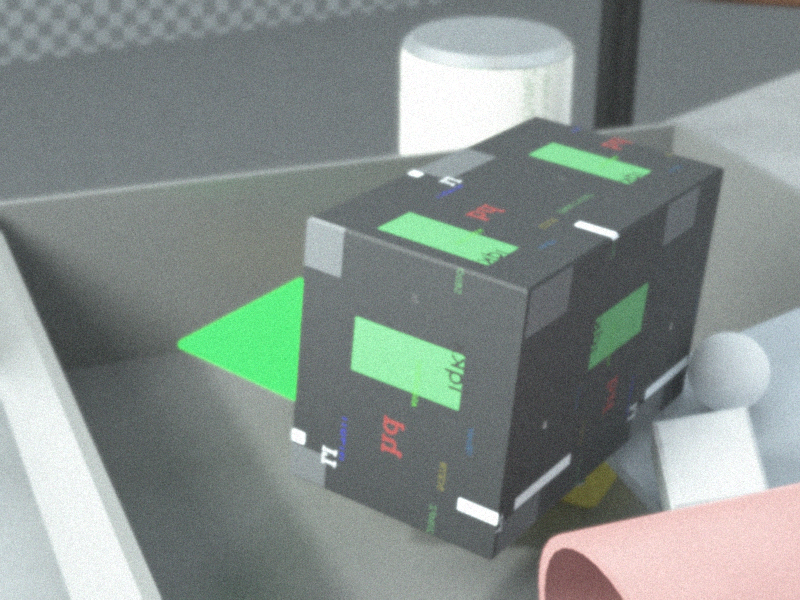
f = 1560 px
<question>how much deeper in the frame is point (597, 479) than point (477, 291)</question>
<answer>around 139mm</answer>
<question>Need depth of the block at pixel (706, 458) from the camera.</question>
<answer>around 432mm</answer>
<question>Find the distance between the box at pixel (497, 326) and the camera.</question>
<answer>around 382mm</answer>
